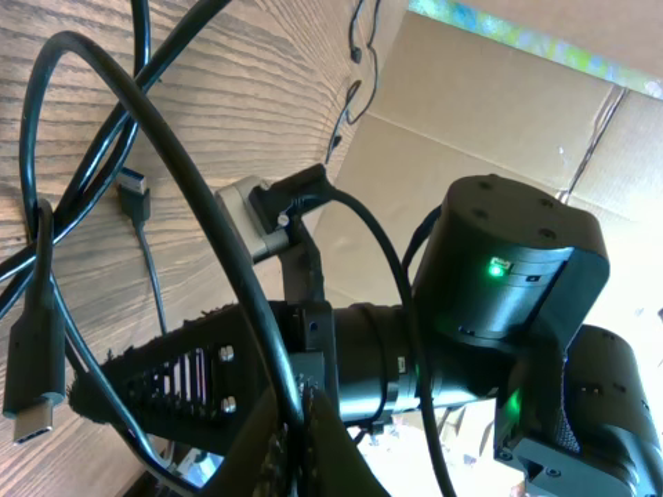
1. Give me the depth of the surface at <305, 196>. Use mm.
The depth is 215 millimetres.
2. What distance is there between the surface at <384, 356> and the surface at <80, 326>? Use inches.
Approximately 6.6 inches.
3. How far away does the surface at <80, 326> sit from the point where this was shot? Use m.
Around 0.241 metres.
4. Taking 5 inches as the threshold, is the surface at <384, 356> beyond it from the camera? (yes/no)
yes
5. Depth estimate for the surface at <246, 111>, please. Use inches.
Maybe 13.3 inches.
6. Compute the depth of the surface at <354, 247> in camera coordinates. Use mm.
Looks like 994 millimetres.
